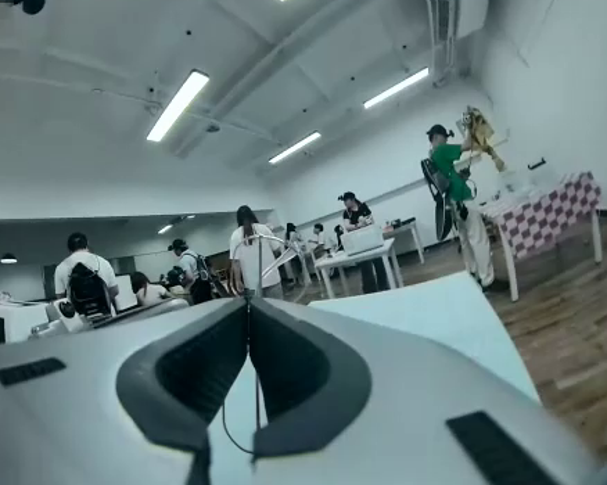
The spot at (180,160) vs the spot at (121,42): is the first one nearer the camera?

no

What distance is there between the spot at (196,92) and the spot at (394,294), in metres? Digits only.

2.32

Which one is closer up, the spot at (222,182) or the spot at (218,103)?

spot at (218,103)

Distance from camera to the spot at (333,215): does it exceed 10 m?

no

